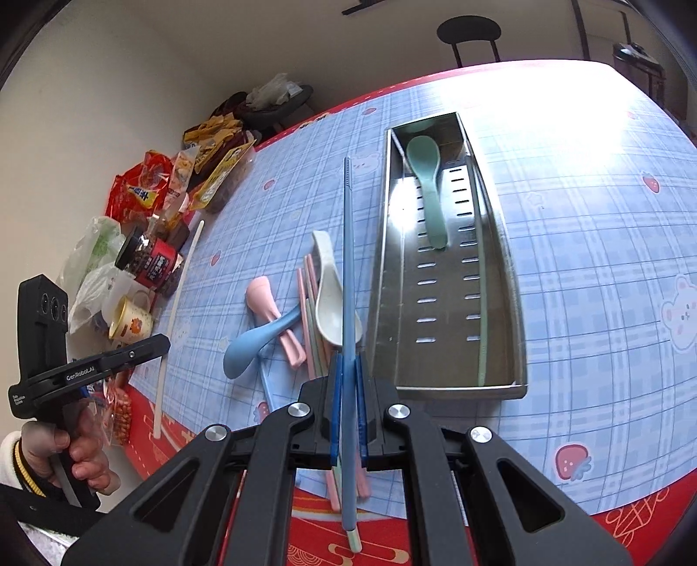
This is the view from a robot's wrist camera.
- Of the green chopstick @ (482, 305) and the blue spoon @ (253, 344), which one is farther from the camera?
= blue spoon
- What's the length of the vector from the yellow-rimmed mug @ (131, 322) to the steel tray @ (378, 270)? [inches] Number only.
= 19.6
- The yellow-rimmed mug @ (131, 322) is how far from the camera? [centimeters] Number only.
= 39.6
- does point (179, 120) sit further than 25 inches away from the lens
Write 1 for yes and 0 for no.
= 1
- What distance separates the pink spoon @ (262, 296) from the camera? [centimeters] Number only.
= 27.7
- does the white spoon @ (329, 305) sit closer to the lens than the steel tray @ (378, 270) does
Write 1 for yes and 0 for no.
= 0
